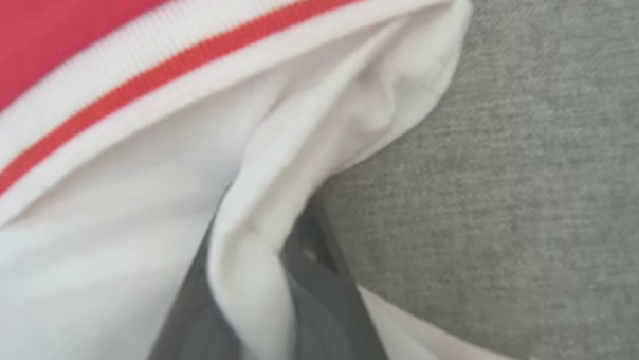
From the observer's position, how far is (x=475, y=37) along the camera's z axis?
101 millimetres

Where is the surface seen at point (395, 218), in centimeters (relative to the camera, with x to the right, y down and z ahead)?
(1.3, 0.7, 9.2)

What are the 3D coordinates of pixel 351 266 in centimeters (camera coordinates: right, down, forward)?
(0.6, 1.5, 9.0)

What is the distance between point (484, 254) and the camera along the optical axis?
89 millimetres

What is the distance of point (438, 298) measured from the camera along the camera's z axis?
0.087m

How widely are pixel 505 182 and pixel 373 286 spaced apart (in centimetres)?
2.9

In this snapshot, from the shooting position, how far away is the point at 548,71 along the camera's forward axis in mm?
98

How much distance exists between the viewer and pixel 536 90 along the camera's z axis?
0.097 meters

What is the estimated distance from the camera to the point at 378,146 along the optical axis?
3.79 inches

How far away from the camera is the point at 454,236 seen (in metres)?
0.090

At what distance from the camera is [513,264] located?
88 mm

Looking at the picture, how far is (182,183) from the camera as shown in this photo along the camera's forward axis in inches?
3.85

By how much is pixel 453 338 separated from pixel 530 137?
38 millimetres

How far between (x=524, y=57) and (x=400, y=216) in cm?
3.8

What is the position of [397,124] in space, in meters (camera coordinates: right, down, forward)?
(0.014, -0.010, 0.096)
